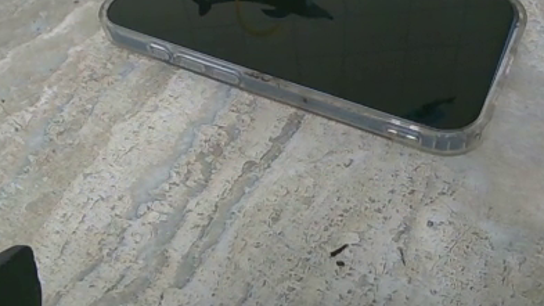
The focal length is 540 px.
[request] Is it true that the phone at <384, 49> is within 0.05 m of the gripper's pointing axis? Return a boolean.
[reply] True
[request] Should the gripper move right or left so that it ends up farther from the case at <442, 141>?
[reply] left
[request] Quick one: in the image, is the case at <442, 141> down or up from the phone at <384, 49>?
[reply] down
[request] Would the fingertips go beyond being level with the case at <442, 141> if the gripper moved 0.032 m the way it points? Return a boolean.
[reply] False
